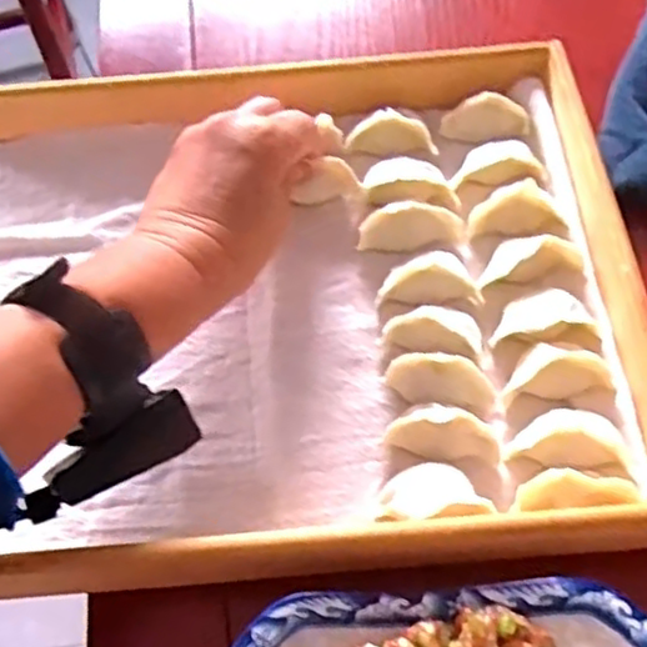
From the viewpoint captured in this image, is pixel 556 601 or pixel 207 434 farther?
pixel 207 434

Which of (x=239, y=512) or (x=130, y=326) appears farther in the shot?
(x=239, y=512)

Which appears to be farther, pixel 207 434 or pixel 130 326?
pixel 207 434

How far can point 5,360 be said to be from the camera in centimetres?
29.9

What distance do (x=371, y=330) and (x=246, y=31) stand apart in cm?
26.4

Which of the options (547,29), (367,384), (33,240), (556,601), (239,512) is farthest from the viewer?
(547,29)

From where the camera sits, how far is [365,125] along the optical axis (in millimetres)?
487

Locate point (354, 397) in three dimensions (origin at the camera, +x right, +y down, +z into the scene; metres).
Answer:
(0.016, 0.039, 0.413)

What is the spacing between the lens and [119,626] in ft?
1.198

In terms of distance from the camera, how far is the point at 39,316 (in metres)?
0.317

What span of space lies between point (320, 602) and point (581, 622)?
0.110 metres

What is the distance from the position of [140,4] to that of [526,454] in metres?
0.422

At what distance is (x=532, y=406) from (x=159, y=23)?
0.380 metres

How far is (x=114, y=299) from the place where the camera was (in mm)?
338

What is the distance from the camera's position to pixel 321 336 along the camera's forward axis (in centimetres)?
43.1

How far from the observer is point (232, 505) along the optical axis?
1.240 feet

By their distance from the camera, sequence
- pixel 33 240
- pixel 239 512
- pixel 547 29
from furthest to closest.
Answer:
pixel 547 29 → pixel 33 240 → pixel 239 512

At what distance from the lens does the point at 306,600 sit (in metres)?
0.332

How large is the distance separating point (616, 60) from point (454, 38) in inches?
4.27

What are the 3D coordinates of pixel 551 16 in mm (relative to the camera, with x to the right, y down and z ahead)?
(157, -211, 573)

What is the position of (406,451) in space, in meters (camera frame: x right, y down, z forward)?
(0.041, 0.063, 0.391)

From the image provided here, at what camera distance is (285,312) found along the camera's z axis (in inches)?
17.27

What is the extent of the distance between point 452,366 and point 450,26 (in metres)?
0.289
